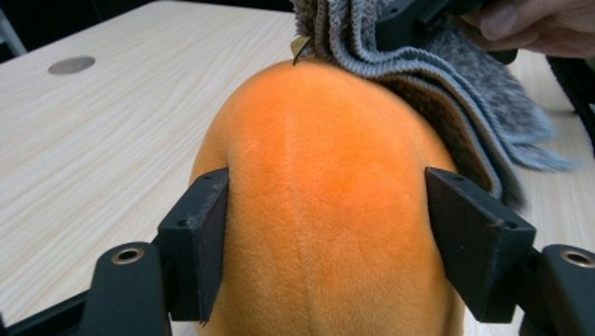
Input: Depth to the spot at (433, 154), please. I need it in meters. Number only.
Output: 0.101
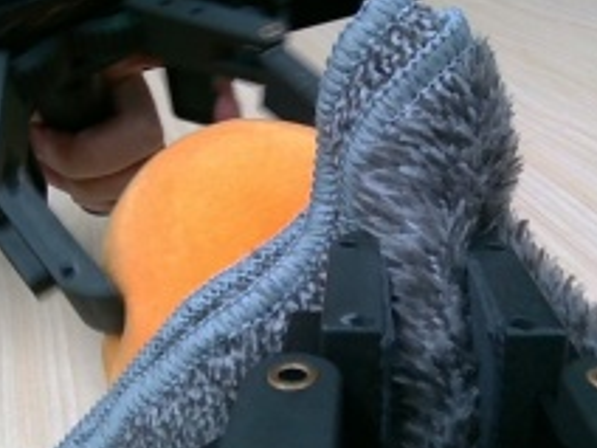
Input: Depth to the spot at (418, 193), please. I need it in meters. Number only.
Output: 0.090
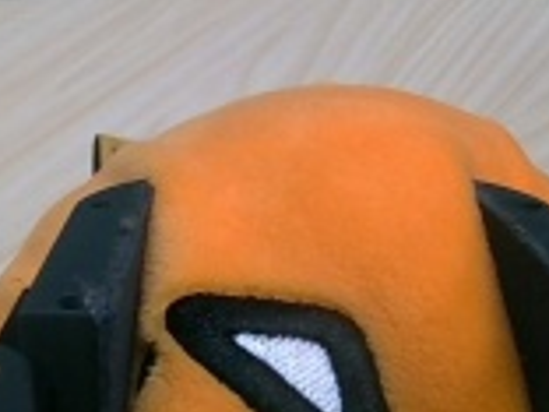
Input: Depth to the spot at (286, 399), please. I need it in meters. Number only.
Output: 0.085
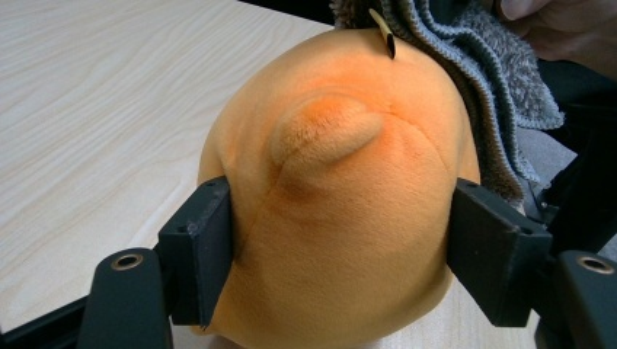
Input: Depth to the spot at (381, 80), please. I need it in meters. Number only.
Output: 0.080
